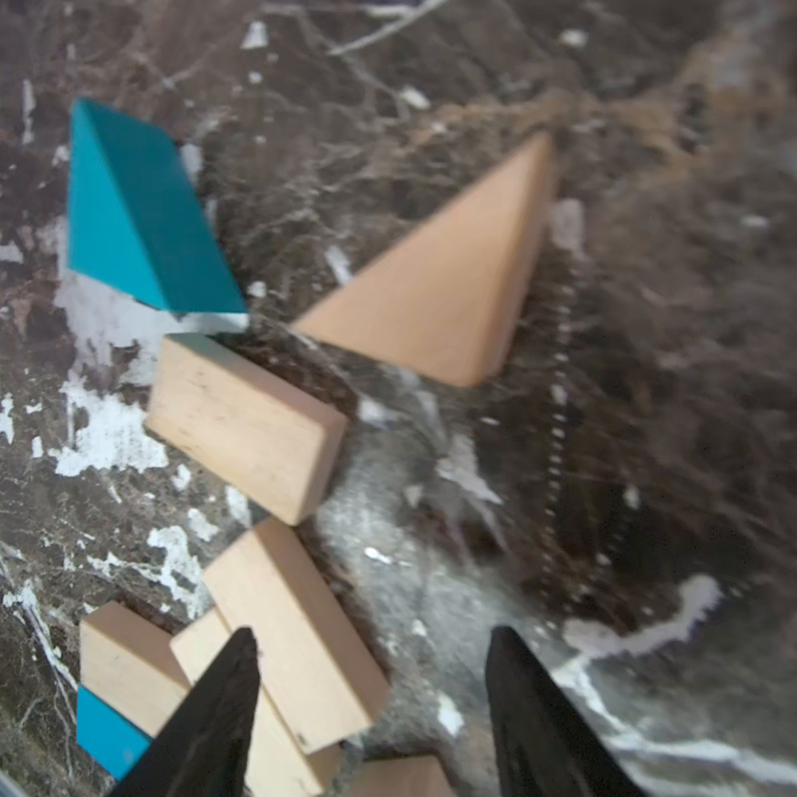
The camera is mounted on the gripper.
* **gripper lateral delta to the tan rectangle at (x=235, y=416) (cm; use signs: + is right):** -3.8
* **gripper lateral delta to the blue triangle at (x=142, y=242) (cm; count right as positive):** -5.7
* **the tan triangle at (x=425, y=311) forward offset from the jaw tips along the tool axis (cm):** 1.7
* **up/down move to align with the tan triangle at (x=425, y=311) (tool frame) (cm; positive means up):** 6.5
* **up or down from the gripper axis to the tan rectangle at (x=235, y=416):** up
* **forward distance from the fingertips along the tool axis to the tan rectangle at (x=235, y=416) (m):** 0.046
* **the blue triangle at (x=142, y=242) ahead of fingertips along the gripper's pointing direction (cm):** 5.2
